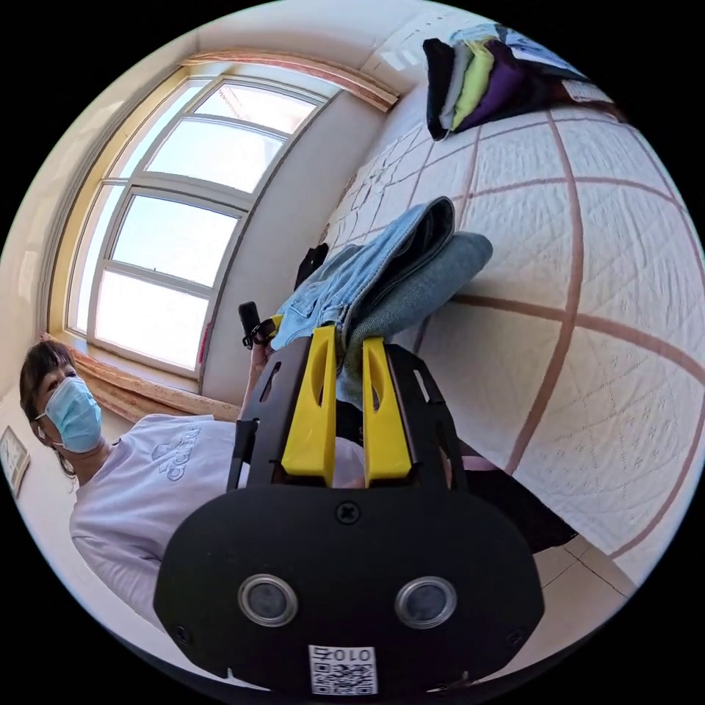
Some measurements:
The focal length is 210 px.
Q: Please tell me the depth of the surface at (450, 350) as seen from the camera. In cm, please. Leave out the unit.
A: 21.0
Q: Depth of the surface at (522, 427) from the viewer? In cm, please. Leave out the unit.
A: 13.3
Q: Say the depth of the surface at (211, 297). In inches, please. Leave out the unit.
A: 42.6
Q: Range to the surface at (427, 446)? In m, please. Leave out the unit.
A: 0.065
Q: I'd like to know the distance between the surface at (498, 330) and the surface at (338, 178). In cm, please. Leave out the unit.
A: 137.9
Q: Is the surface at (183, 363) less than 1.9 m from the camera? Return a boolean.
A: True
